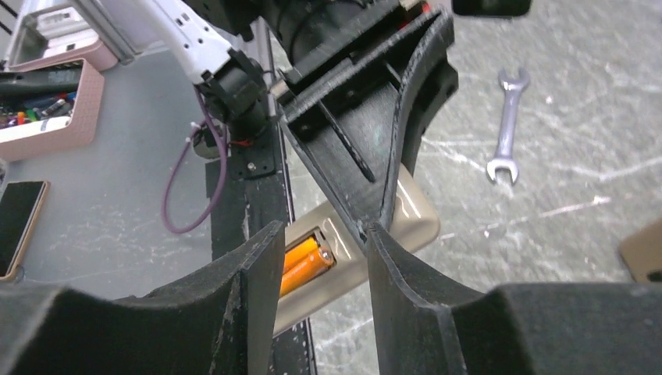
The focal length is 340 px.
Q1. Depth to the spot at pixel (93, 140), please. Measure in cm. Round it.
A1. 61 centimetres

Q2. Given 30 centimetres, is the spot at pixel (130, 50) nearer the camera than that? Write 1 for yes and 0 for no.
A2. 0

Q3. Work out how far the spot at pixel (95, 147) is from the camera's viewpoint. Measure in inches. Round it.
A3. 24 inches

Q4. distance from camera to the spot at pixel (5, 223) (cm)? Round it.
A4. 55 centimetres

